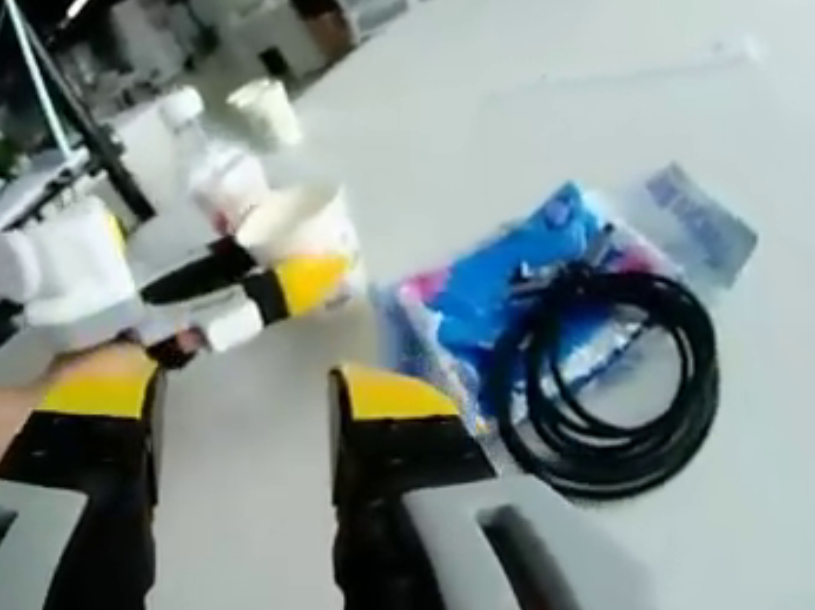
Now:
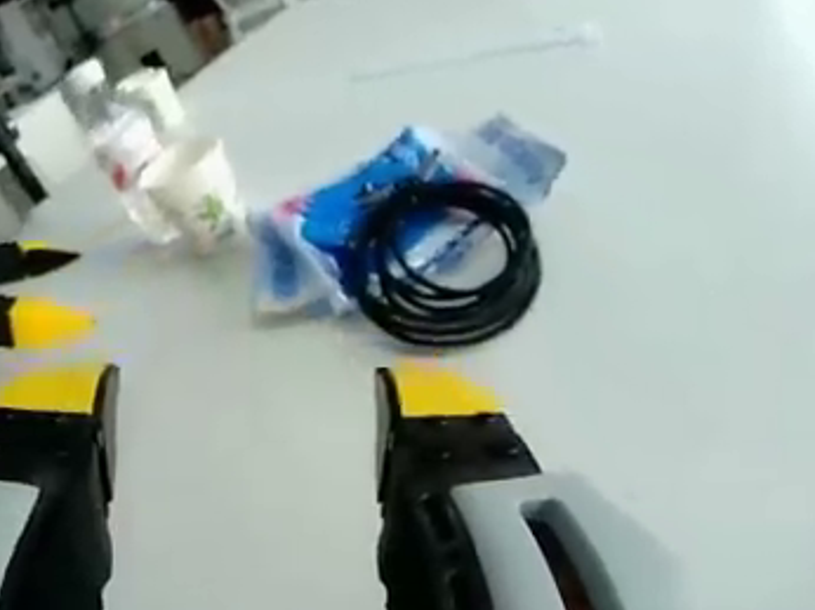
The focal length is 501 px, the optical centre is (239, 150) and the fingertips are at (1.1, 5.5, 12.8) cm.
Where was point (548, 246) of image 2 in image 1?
[729, 364]
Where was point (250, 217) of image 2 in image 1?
[374, 287]
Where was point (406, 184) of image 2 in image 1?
[572, 272]
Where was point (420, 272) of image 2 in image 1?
[576, 390]
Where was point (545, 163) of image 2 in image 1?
[731, 243]
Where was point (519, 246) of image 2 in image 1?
[698, 368]
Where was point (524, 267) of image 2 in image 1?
[700, 399]
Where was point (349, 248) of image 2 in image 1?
[495, 350]
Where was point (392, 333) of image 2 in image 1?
[533, 474]
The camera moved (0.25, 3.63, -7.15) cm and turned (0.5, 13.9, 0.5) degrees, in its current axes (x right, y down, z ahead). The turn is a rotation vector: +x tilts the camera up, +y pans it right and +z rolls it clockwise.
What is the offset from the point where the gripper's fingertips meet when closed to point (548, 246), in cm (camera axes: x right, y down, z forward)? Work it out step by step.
In image 1: (729, 364)
Lens distortion: too large to triangulate
Depth ≈ 24.3 cm
Right of the camera ≈ 17.6 cm
Down from the camera ≈ 5.5 cm
From the fingertips = (right, down, depth) − fingertips = (17.6, 5.5, 24.3) − (1.1, 5.5, 12.8) = (16.5, 0.0, 11.5) cm
If I closed now, would that point be between the fingertips? no
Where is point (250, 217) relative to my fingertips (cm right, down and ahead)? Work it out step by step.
In image 1: (374, 287)
Lens distortion: too large to triangulate
Depth ≈ 36.6 cm
Right of the camera = (x − centre x) × depth ÷ focal length = (250 − 239) × 36.6 ÷ 501 = 0.8 cm
Down from the camera = (y − centre y) × depth ÷ focal length = (217 − 150) × 36.6 ÷ 501 = 4.9 cm
From the fingertips = (right, down, depth) − fingertips = (0.8, 4.9, 36.6) − (1.1, 5.5, 12.8) = (-0.3, -0.6, 23.8) cm
If I closed now, would that point be between the fingertips? no
